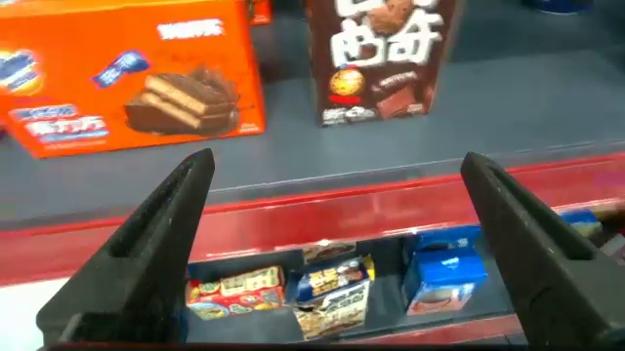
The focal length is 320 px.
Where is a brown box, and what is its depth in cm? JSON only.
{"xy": [381, 40], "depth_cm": 20.2}
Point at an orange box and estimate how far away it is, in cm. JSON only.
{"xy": [129, 74], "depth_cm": 20.1}
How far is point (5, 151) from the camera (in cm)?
25.6
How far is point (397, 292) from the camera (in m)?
0.592
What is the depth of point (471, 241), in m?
0.522
